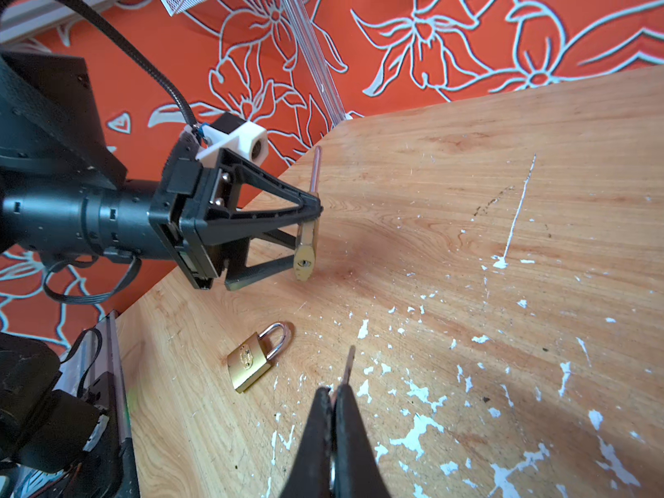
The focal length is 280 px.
> is the spot at (529, 83) closer than 110 centimetres to the camera
Yes
> The spot at (295, 415) is how far from the spot at (10, 458)? Roughly is fine. Say it as you would aloud.
Twenty-six centimetres
> As seen in the photo, which lies farther from the camera: the spot at (295, 415) or the spot at (43, 258)?
The spot at (295, 415)
> What distance is the spot at (81, 135) from the camera at? Roughly is fine. Say it as you would aloud.
Eighteen centimetres
> i need the depth for the spot at (201, 340)
Roughly is fine. Say it as you would aloud.
Thirty-eight centimetres
> Say which is nearer to the lens: the spot at (10, 458) or the spot at (553, 465).
The spot at (553, 465)
> Estimate the distance that separates the spot at (81, 135) and the spot at (201, 340). Roughly is fine. Say it as you would aloud.
Twenty-eight centimetres
